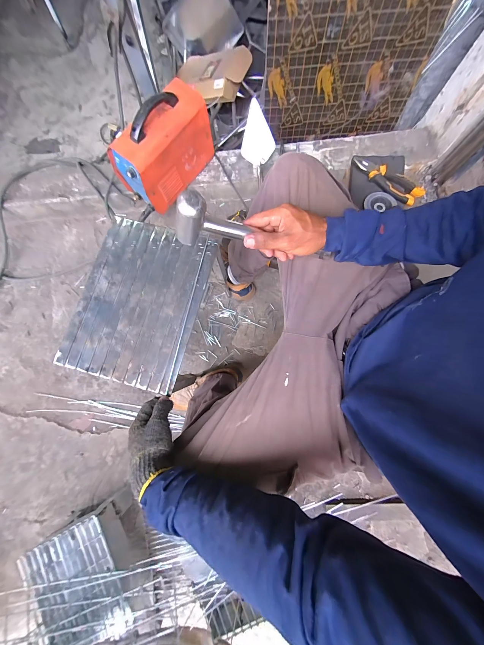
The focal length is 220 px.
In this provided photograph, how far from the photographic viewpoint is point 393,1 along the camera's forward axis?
62.8 cm

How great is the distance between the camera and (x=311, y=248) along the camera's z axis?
33.7 cm

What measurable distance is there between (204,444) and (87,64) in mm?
2564

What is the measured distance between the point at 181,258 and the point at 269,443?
39.9cm

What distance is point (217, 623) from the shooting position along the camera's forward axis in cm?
55.4

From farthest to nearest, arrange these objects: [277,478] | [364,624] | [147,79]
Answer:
[147,79] > [277,478] > [364,624]

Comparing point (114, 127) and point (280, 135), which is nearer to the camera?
point (280, 135)

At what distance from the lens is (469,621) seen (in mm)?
129

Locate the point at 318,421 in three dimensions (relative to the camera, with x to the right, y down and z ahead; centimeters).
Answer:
(12.5, 16.2, 35.8)

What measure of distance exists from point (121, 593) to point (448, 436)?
86.2 centimetres

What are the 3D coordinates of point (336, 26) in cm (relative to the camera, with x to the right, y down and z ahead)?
(28.8, -90.0, 66.7)

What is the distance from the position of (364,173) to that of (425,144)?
522mm

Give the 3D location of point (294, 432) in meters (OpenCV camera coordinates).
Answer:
(0.084, 0.176, 0.351)

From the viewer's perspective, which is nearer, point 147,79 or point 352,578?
point 352,578

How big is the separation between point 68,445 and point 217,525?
847 millimetres

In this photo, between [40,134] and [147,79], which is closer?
[147,79]

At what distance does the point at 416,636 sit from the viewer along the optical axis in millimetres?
131

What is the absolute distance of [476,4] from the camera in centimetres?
65.4

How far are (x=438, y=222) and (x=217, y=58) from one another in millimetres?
1396

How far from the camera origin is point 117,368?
17.41 inches

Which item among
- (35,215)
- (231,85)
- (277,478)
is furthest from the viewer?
(231,85)

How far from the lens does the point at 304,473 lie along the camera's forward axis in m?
0.345

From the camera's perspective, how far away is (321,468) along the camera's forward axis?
0.355m
